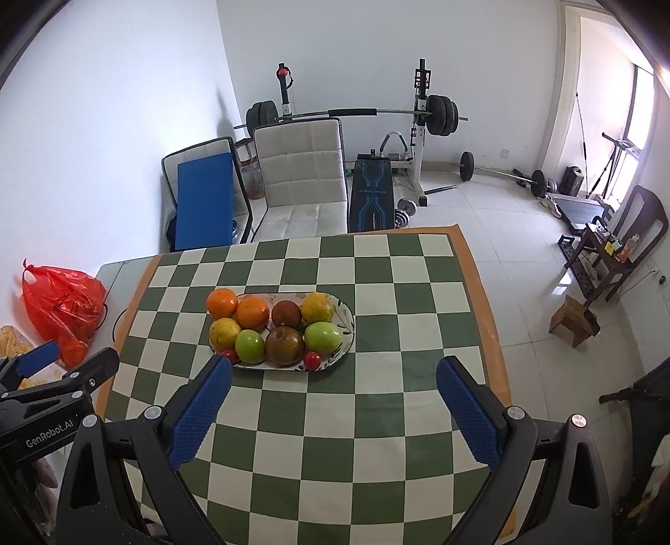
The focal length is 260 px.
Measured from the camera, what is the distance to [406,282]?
516mm

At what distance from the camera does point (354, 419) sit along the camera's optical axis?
36.6cm

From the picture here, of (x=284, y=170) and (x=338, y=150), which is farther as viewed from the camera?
(x=284, y=170)

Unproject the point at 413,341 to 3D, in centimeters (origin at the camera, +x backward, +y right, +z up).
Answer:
(-43.7, 14.4, -10.1)

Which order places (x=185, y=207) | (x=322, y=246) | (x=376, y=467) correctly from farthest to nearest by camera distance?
1. (x=185, y=207)
2. (x=322, y=246)
3. (x=376, y=467)

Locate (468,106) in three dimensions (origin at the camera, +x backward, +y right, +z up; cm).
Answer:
(-160.5, 117.0, 153.3)

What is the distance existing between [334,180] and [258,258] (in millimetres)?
688

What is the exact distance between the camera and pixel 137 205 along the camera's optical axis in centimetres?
85.8

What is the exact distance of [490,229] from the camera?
162.9 cm

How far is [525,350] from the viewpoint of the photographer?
1.069m

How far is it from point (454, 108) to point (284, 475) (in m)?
2.019

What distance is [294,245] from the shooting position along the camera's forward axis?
608 mm

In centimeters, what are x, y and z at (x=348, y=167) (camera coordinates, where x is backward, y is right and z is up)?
(-208.1, 13.7, 101.1)

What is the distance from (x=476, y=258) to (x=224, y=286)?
58.95 inches

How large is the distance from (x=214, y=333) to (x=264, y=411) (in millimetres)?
158

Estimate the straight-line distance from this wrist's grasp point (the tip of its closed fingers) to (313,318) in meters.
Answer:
0.304

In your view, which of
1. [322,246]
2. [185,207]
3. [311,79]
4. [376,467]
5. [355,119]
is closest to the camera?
[376,467]

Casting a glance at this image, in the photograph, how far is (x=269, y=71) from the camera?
1.483 meters

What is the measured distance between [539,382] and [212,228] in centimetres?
176.7

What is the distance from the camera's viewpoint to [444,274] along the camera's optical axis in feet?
1.704

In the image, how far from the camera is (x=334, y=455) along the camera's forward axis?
33.2 cm

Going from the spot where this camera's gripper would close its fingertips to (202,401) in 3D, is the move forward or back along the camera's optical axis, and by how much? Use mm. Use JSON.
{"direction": "back", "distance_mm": 47}

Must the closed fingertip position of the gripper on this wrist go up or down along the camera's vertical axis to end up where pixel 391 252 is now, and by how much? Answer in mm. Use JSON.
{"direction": "up", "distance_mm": 108}

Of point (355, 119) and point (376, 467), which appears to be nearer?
point (376, 467)

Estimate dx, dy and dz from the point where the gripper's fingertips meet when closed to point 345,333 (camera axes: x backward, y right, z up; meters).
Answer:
(-0.312, 0.021, -0.047)

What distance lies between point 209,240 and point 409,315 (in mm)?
911
